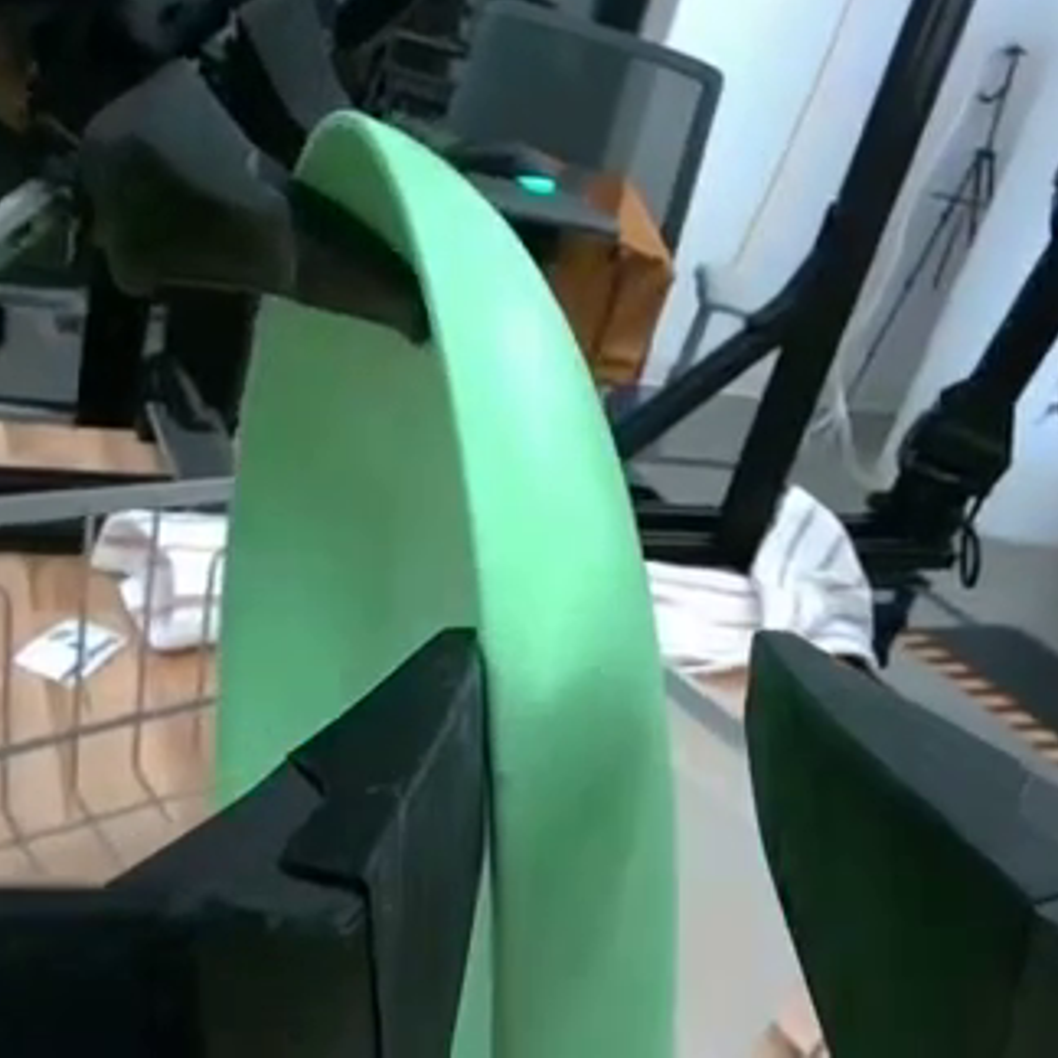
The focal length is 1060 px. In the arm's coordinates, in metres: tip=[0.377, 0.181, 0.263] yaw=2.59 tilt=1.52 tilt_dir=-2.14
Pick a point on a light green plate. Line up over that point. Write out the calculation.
Light green plate: at (491, 556)
Spot straight below the gripper: (603, 665)
Offset right in the picture ~ -0.014 m
Offset up in the picture ~ -0.002 m
Picture right, in the arm's axes = (cos(yaw), sin(yaw)) = (cos(2.59), sin(2.59)) = (-0.852, 0.524)
Picture up, in the arm's axes = (-sin(yaw), cos(yaw)) = (-0.524, -0.852)
Move = offset right * picture right + offset up * picture up = -0.014 * (-0.852, 0.524) + (-0.002) * (-0.524, -0.852) = (0.013, -0.006) m
Target = tip + move = (0.377, 0.181) + (0.013, -0.006) = (0.390, 0.175) m
Length of the move = sqrt(0.013**2 + (-0.006)**2) = 0.014 m
Already lined up (within 0.02 m)? 0.014 < 0.02, so yes
